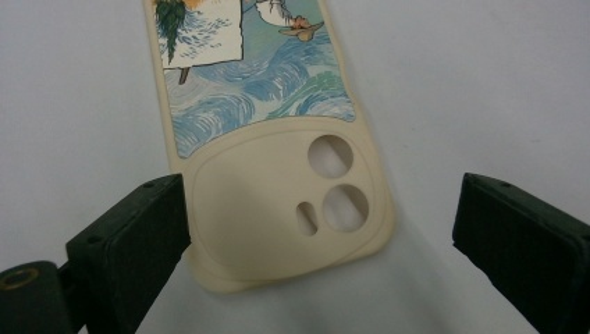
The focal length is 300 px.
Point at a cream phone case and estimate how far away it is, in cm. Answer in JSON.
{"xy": [278, 195], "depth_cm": 12.1}
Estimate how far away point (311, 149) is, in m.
0.130
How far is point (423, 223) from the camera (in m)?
0.129
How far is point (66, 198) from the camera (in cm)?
12.3
